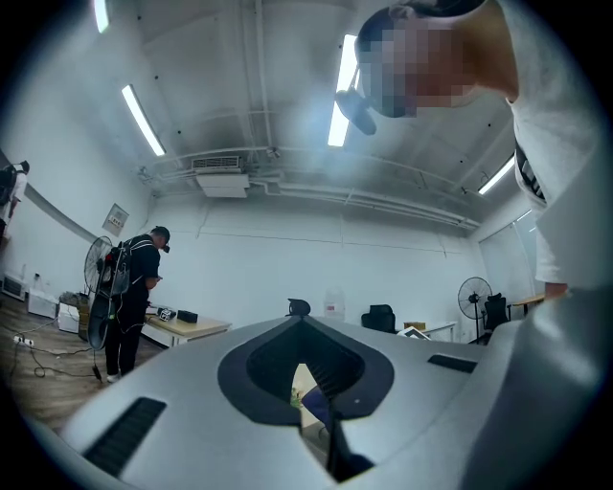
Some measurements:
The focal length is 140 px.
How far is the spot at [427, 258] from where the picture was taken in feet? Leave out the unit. 7.9
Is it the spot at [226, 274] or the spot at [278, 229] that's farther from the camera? spot at [278, 229]
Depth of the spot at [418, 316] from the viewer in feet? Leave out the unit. 6.4
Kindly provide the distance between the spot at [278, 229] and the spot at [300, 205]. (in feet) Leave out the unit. 2.2
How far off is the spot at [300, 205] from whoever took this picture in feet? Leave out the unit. 9.0
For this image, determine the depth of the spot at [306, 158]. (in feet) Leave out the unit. 7.9
